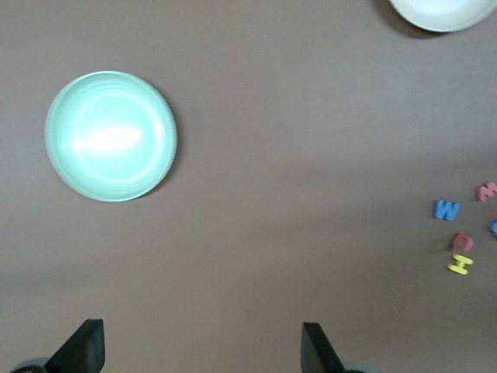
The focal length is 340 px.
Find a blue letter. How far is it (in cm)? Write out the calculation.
Pixel: (445, 208)
Opposite edges: (434, 208), (457, 212)
Size in the image = sqrt((457 - 434)**2 + (212 - 208)**2) = 23 px
Actual size ~ 4.1 cm
Distance = focal length * actual size / size in the image = 340 * 4.1 / 23 = 60.6 cm
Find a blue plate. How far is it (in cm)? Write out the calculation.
Pixel: (111, 134)
Opposite edges: (45, 136), (176, 136)
Size in the image = 176 - 45 = 131 px
Actual size ~ 20.4 cm
Distance = focal length * actual size / size in the image = 340 * 20.4 / 131 = 52.9 cm
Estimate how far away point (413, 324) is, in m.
0.620
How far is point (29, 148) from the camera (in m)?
0.550
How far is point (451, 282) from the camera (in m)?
0.606
